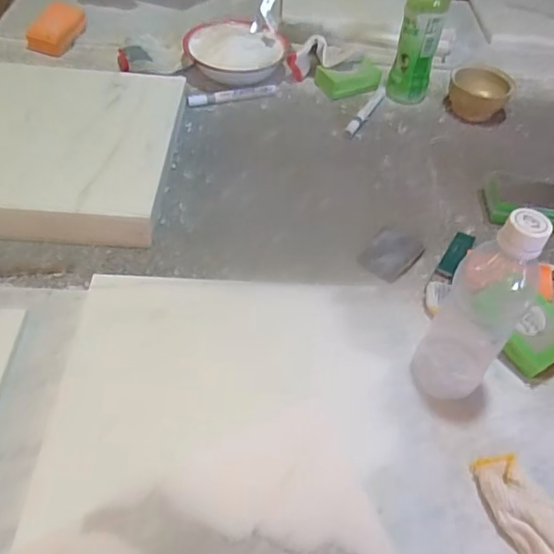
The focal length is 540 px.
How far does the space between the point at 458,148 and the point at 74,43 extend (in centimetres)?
64.6

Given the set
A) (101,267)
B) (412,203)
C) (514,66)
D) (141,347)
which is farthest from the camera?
(514,66)

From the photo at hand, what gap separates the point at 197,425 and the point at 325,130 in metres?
0.496

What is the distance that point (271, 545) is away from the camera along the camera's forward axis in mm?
390

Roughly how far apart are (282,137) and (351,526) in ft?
1.766

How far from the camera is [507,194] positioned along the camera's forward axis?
0.686 m

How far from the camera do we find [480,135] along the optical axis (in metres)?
0.836

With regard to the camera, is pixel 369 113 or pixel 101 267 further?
pixel 369 113

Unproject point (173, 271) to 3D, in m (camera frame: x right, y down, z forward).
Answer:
(-0.116, -0.006, 0.608)

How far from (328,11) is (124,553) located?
861 mm

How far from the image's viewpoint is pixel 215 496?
399 mm

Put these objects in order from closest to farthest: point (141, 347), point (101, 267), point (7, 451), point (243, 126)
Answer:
point (7, 451) → point (141, 347) → point (101, 267) → point (243, 126)

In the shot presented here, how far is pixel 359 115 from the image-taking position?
829mm

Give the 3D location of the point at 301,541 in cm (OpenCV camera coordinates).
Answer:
(1.7, 19.0, 39.2)

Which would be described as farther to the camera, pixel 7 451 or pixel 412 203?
pixel 412 203

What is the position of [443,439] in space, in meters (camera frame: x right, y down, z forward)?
(0.149, 0.146, 0.489)

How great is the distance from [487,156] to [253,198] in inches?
14.44

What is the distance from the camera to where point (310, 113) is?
2.705ft

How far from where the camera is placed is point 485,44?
3.316ft

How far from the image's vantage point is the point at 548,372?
0.547m

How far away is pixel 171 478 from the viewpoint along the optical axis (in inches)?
15.88

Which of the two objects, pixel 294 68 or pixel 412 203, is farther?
pixel 294 68

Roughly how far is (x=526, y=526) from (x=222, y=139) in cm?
58.7
